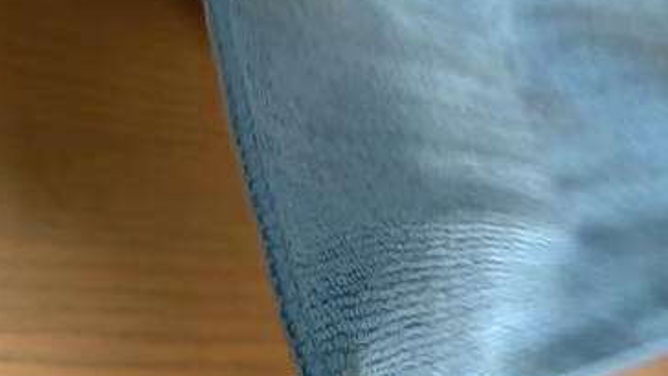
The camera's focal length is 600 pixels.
The point at x=188, y=63 sits 19.3 cm from the camera.
The estimated depth of the point at x=155, y=33 from the camera is 18.6 cm.
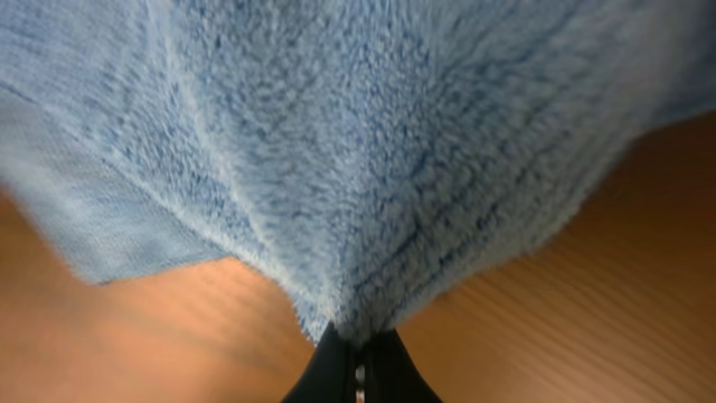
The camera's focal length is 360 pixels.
The point at x=49, y=174 sits 13.5 cm from the camera.
The estimated depth of the point at x=384, y=46 from the camera is 10.1 cm.
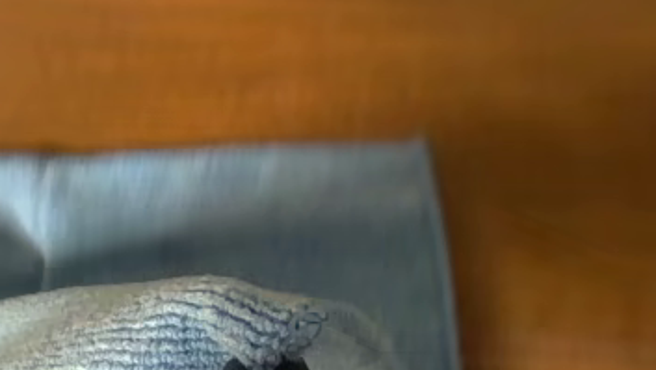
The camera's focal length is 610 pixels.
The point at x=528, y=196 sits 19.5 cm from the camera.
The estimated depth of the point at x=132, y=105 from the camera is 23.4 cm.
